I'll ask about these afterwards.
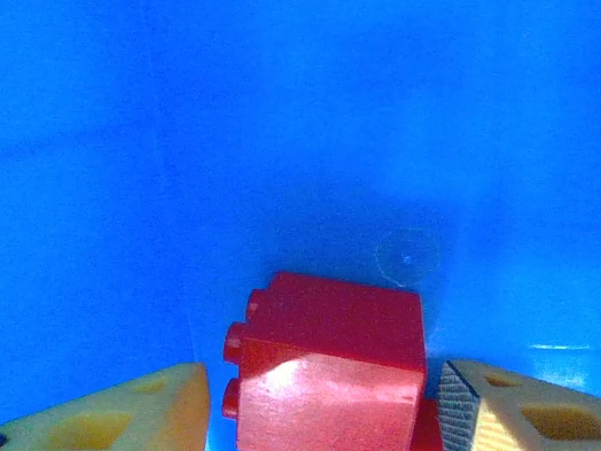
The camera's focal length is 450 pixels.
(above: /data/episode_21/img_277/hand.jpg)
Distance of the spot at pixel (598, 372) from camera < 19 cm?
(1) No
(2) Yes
(2)
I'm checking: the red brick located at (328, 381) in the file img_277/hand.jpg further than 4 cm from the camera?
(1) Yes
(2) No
(1)
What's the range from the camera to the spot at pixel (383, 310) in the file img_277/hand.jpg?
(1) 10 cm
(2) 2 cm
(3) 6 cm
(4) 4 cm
(1)
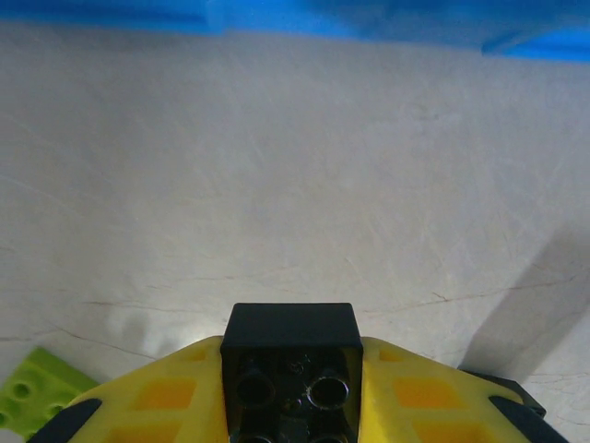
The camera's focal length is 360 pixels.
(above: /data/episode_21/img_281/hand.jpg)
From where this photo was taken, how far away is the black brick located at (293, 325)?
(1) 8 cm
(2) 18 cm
(1)
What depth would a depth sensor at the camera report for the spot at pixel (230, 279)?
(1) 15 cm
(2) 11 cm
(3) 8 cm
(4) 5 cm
(1)
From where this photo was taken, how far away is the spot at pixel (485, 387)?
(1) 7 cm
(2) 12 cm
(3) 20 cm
(1)
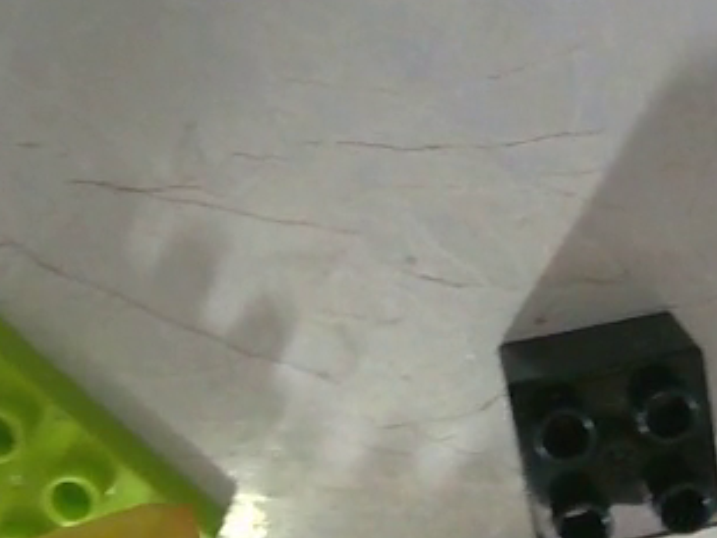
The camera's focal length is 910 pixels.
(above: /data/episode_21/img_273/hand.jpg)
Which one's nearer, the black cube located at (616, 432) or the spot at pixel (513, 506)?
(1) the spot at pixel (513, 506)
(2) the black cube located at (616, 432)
(2)
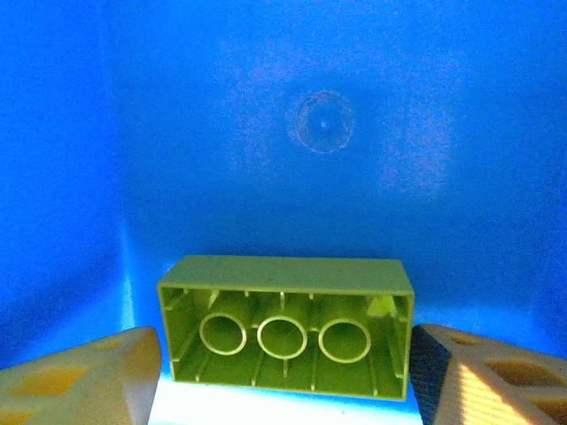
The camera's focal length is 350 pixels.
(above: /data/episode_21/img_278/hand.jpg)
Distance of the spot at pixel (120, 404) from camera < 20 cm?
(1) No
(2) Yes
(2)
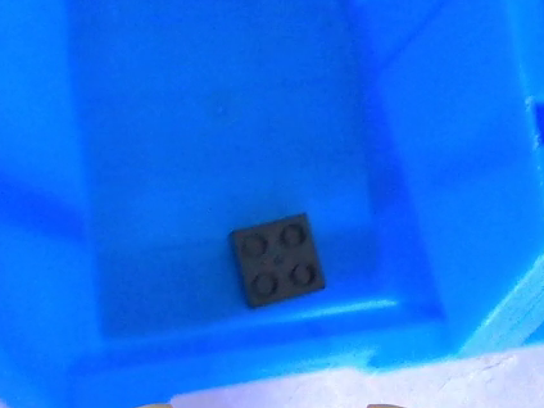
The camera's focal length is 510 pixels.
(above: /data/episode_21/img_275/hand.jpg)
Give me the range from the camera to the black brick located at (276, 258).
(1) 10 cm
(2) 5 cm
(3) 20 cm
(3)
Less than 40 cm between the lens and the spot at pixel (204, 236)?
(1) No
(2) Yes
(2)
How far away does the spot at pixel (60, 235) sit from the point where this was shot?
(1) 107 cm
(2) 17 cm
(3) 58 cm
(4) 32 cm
(2)
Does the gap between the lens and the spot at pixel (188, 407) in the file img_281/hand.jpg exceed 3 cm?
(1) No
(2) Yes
(2)
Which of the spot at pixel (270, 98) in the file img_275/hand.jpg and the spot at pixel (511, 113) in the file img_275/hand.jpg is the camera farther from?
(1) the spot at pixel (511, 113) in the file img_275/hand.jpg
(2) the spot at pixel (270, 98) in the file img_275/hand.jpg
(2)
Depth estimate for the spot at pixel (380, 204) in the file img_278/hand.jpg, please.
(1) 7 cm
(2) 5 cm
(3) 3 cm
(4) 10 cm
(4)
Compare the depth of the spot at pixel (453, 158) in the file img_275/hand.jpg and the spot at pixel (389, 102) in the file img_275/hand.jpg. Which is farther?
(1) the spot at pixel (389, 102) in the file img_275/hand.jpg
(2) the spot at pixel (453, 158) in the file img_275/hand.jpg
(1)
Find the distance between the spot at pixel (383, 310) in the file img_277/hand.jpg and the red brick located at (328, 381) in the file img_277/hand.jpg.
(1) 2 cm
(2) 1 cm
(1)
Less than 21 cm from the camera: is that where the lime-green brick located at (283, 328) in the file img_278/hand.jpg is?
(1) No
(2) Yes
(2)
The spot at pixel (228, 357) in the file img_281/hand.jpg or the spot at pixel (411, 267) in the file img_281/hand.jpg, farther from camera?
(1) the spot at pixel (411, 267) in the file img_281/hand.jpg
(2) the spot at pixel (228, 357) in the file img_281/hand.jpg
(1)
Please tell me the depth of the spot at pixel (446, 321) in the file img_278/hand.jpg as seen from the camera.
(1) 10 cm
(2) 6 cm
(1)
